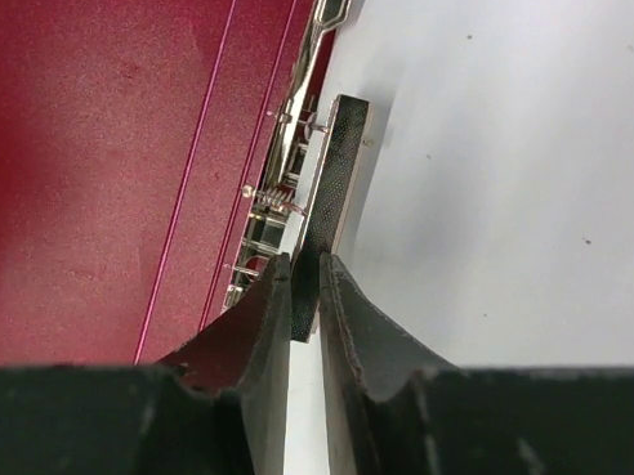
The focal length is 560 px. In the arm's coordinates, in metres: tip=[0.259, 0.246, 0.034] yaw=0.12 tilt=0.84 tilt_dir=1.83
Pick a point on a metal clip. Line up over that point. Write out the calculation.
Metal clip: at (289, 167)
Going straight down, the gripper lands at: (318, 254)
Offset right in the image ≈ -0.008 m
Offset up in the image ≈ 0.026 m
Image right, in the arm's axes = (cos(yaw), sin(yaw)) = (cos(0.12), sin(0.12)) = (0.993, 0.120)
Image up, in the arm's axes = (-sin(yaw), cos(yaw)) = (-0.120, 0.993)
Move = offset right * image right + offset up * image up = -0.008 * (0.993, 0.120) + 0.026 * (-0.120, 0.993) = (-0.011, 0.025) m
Goal = tip + move = (0.259, 0.246) + (-0.011, 0.025) = (0.248, 0.271) m
Distance to move = sqrt((-0.011)^2 + 0.025^2) = 0.027 m
Lined up before the move (within 0.02 m)? 0.027 >= 0.02, so no
